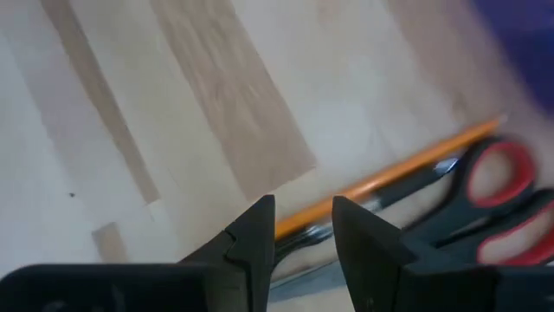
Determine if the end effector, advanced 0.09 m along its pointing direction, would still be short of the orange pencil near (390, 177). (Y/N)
N
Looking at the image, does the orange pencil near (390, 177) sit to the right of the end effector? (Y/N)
Y
